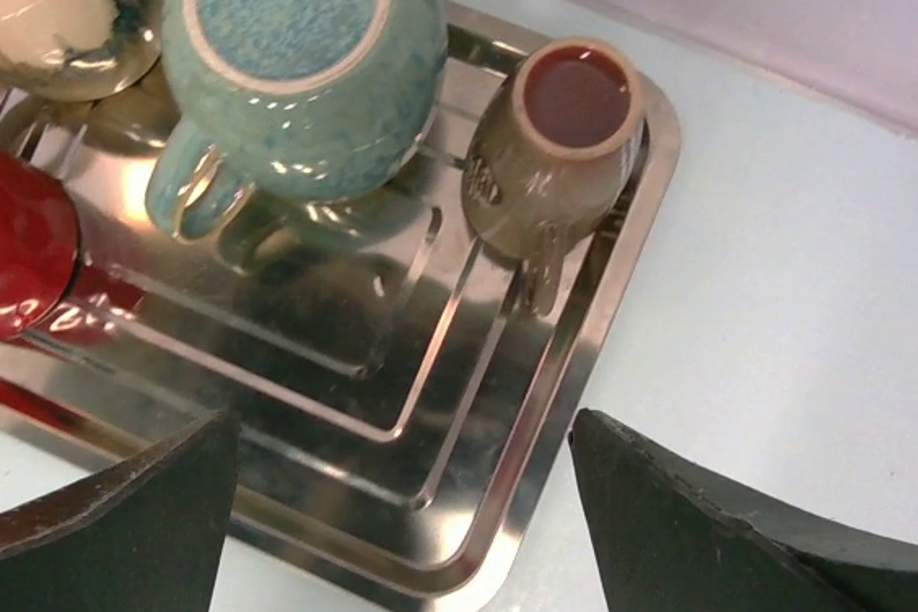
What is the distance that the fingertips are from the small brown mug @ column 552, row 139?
roughly 4.3 inches
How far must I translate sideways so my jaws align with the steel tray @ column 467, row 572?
1.0 inches to the right
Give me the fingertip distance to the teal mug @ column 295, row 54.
roughly 5.4 inches
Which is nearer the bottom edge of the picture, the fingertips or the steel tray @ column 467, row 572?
the steel tray @ column 467, row 572
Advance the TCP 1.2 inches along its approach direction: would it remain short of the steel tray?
no
